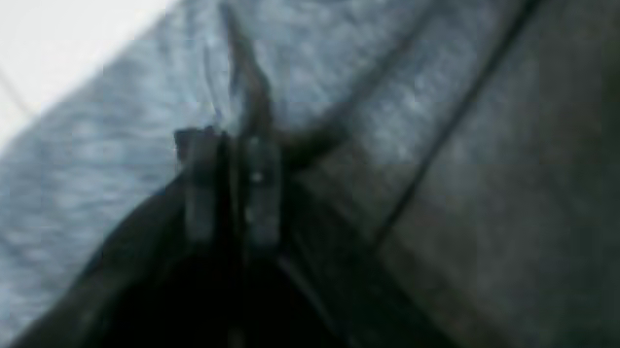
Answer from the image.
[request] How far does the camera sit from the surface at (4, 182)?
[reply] 13.1 cm
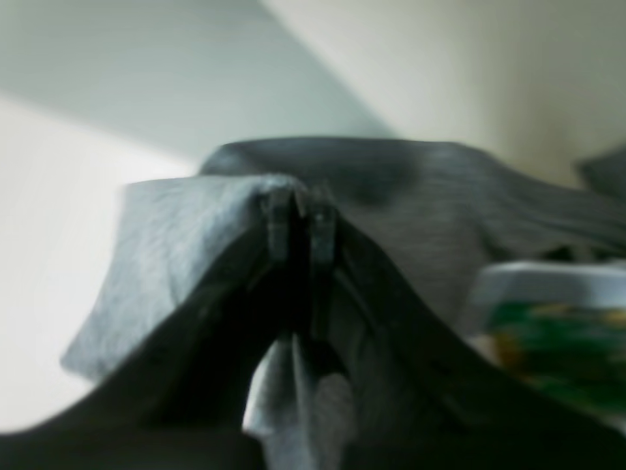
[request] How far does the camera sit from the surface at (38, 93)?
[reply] 23.2 cm
